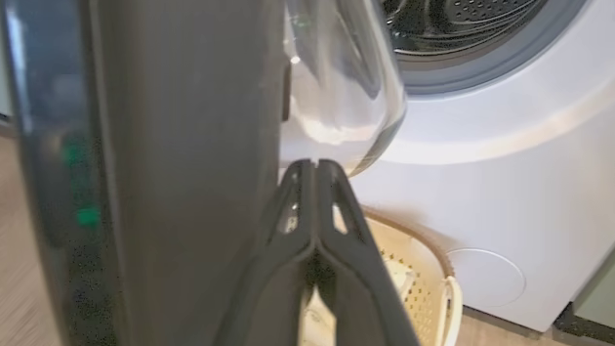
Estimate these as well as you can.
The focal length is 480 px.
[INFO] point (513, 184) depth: 52.9 cm
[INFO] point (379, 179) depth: 59.7 cm
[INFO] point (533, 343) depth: 68.7 cm
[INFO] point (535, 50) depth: 44.3 cm
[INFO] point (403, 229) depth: 61.3 cm
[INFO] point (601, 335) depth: 65.7 cm
